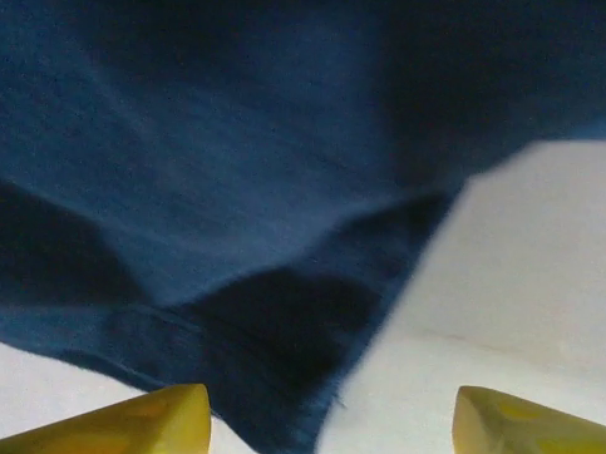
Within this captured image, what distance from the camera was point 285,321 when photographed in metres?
0.115

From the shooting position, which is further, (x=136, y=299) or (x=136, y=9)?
(x=136, y=299)

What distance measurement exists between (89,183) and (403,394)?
0.087m

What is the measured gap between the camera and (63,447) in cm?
7.2

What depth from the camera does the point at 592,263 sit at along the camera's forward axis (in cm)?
9.4

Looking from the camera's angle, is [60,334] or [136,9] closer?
[136,9]

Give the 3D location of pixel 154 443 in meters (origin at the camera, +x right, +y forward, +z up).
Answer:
(-0.021, 0.069, -0.030)

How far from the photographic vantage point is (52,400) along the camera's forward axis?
0.148m

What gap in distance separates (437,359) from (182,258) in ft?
0.205

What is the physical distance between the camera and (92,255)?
0.122m

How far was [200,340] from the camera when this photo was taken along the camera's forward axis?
0.121 m

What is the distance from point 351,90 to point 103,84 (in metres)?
0.053

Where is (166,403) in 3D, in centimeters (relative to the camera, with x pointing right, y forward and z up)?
(-2.3, 8.2, -2.9)

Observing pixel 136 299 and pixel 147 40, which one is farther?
pixel 136 299

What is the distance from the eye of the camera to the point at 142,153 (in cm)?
10.8

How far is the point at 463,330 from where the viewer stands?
105 mm

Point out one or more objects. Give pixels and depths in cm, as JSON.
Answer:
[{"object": "shirt", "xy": [291, 396], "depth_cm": 11.6}]

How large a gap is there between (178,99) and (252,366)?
63 mm
